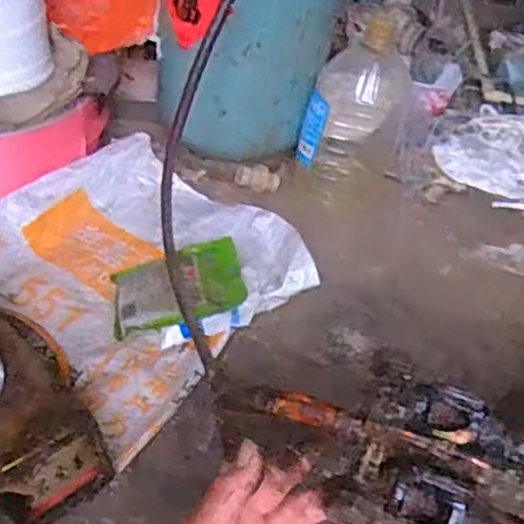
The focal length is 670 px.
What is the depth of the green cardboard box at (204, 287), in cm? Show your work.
Opposite edges: (113, 304), (241, 270)
Real size ≈ 20.6 cm
Size in the image = √((241 − 113)² + (304 − 270)²) = 132 px
Depth = focal length × real size ÷ size in the image = 670 × 20.6 ÷ 132 = 104.6 cm
